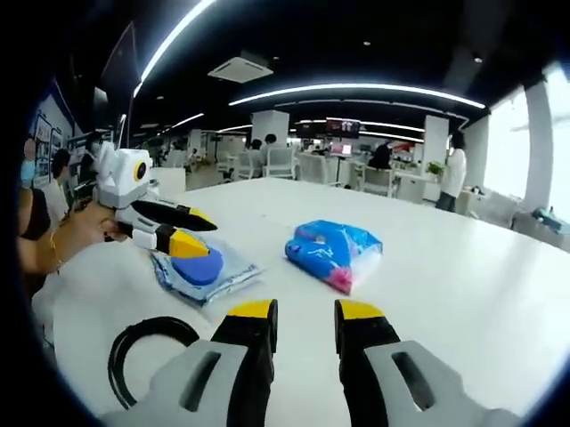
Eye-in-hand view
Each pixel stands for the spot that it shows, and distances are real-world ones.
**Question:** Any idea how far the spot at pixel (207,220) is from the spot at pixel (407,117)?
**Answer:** 217.8 inches

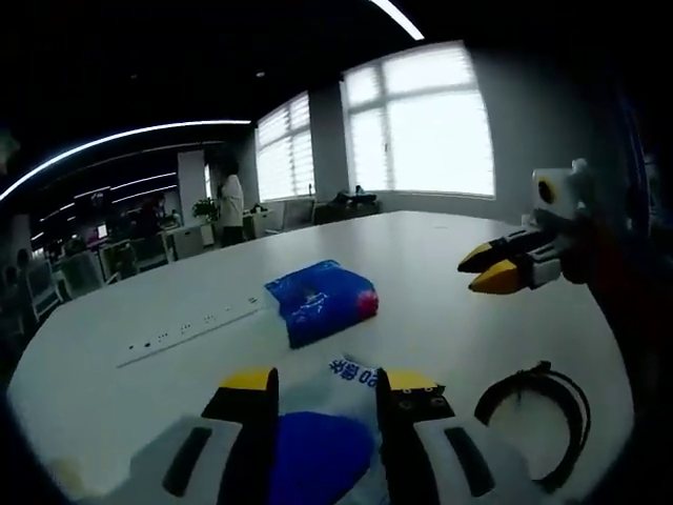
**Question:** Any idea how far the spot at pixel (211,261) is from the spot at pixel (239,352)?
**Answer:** 20.6 inches

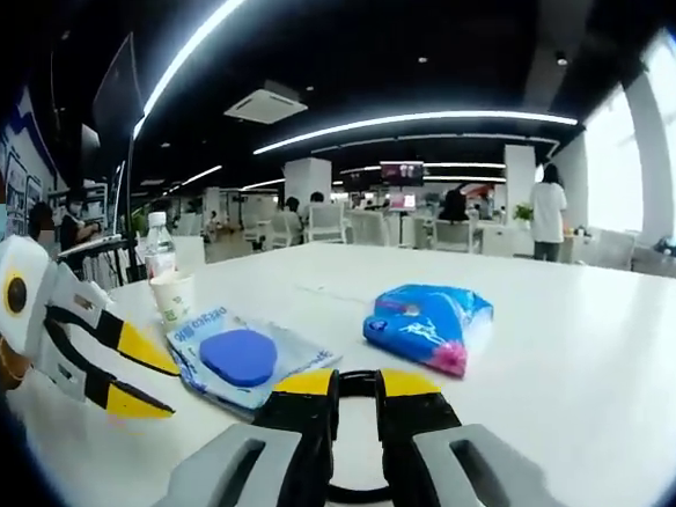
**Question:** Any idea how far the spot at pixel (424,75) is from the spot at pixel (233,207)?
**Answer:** 177.3 inches

